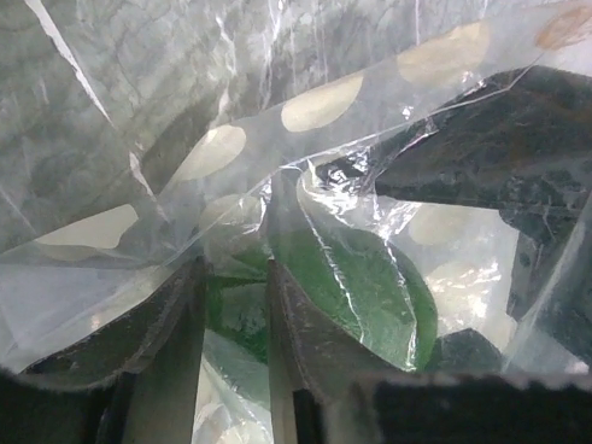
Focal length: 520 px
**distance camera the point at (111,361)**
0.076 metres

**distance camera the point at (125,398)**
0.060 metres

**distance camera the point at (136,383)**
0.066 metres

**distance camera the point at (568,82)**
0.165 metres

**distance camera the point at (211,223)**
0.173 metres

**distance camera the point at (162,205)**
0.166 metres

